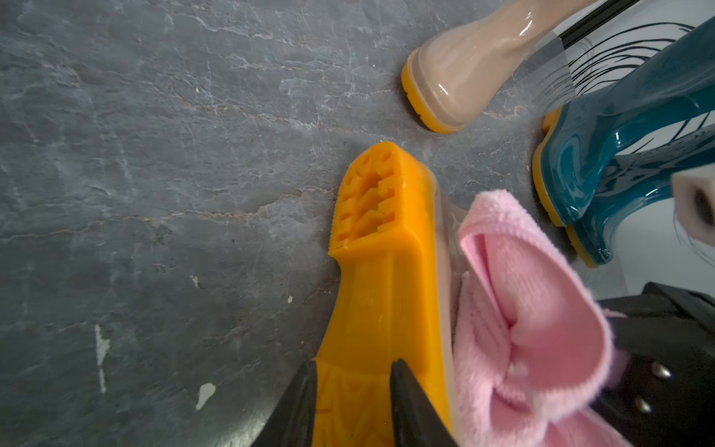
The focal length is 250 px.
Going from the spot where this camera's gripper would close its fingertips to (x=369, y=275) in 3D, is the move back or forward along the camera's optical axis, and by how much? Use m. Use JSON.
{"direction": "forward", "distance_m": 0.034}

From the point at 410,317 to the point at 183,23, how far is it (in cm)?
19.9

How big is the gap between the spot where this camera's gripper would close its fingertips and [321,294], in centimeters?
6.9

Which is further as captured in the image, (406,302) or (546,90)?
(546,90)

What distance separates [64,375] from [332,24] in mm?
262

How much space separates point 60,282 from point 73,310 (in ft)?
0.039

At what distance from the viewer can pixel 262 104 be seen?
0.165m

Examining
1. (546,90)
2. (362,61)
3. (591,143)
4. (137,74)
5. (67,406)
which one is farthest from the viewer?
(546,90)

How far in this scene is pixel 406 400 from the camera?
7.2 centimetres

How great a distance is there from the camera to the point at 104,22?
0.127m

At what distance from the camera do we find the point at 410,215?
0.406ft

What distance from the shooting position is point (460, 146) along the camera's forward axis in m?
0.281

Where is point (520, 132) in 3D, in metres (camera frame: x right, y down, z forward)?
(0.248, -0.131, 0.376)

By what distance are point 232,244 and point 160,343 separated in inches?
2.05

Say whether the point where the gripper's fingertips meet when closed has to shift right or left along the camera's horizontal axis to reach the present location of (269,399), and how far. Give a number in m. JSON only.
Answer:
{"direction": "left", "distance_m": 0.046}

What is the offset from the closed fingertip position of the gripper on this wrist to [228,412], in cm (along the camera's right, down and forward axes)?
(-6.3, 3.6, 2.8)

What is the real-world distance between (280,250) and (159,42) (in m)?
0.128

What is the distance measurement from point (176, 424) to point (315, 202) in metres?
0.126

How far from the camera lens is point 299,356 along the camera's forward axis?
0.146 m

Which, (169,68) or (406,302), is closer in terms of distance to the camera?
(406,302)

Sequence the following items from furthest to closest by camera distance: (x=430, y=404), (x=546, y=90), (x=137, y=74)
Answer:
(x=546, y=90)
(x=137, y=74)
(x=430, y=404)

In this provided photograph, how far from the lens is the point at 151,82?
0.133m

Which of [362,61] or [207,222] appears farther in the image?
[362,61]

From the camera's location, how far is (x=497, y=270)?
0.124 metres

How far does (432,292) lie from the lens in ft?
0.370

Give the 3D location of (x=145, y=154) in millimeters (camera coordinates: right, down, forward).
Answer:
(-105, -34, 126)

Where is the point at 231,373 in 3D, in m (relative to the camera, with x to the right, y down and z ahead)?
(-0.063, 0.070, 0.127)
